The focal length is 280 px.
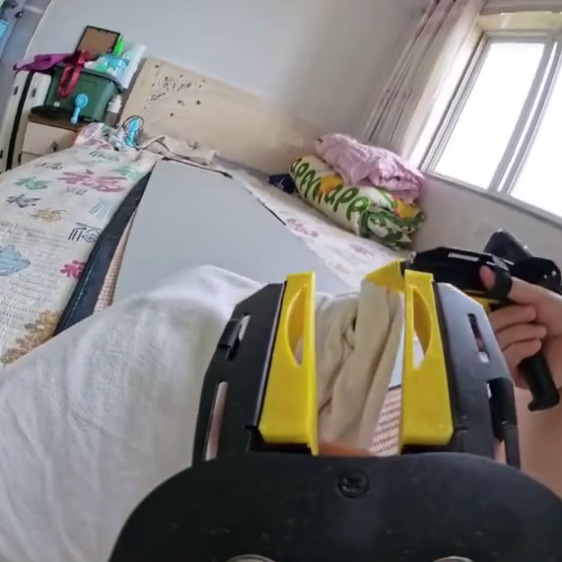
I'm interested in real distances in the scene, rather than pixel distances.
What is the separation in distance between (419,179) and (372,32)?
209.2 centimetres

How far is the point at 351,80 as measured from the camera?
252.1cm

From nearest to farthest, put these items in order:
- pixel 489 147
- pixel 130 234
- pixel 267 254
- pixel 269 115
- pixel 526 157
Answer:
1. pixel 130 234
2. pixel 267 254
3. pixel 526 157
4. pixel 489 147
5. pixel 269 115

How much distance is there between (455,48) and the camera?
5.416 ft

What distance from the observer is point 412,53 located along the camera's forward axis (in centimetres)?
203.1

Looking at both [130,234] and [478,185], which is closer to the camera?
[130,234]

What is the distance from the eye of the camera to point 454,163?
6.604 feet

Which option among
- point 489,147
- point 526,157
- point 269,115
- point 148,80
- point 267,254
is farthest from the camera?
point 269,115

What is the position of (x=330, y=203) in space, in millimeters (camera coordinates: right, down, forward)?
(335, -546, 1887)

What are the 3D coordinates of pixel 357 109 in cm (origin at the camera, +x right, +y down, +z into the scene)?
(76.4, -195.0, 270.7)

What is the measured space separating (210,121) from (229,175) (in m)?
0.891

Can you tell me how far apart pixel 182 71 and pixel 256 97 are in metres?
0.773

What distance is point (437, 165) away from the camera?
86.10 inches

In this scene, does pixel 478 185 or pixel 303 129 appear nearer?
pixel 478 185

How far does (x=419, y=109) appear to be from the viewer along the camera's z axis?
1.974 meters

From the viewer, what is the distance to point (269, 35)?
7.000 ft

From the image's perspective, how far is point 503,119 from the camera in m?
1.534

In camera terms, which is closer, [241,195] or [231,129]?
[241,195]

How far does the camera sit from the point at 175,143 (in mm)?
2057

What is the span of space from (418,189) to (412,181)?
9.8 cm

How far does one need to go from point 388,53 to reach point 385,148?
142.3cm

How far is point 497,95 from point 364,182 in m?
1.598

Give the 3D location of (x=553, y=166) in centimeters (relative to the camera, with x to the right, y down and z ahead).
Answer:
(183.8, -82.4, 117.4)
